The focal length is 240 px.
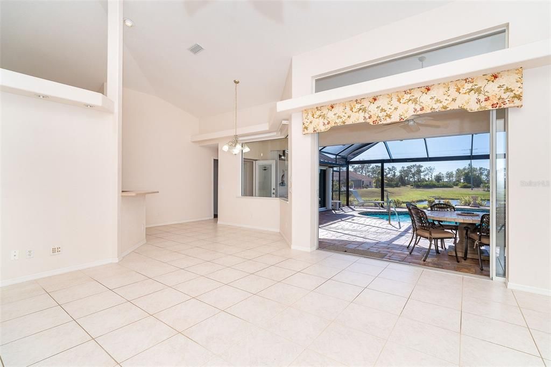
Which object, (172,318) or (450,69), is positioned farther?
(450,69)

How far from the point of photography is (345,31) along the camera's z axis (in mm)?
3643

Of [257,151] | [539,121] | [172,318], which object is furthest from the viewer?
[257,151]

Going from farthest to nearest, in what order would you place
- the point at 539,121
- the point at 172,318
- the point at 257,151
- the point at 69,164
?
the point at 257,151
the point at 69,164
the point at 539,121
the point at 172,318

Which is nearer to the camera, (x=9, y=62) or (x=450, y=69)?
(x=450, y=69)

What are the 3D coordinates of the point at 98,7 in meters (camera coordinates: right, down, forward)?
(-2.89, -2.87, 3.97)

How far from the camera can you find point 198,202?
7910mm

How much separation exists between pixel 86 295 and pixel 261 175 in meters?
4.73

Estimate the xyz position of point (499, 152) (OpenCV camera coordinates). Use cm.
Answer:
(268, -37, 289)

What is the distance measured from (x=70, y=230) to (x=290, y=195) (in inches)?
135

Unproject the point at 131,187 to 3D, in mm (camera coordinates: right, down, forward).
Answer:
(-3711, 104, 6227)

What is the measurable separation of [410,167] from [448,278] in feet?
12.0

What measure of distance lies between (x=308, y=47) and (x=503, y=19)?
2.48 m

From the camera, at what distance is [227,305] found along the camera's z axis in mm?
2348

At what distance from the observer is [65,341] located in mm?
1810

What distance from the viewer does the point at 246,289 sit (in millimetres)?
2703

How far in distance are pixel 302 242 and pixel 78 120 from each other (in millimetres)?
3897

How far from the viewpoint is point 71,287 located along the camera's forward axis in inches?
110

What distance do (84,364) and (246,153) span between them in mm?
5754

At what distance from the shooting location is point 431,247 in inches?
193

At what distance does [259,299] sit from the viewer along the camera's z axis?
2469 mm

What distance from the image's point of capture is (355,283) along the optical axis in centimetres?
289

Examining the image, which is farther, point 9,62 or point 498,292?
point 9,62
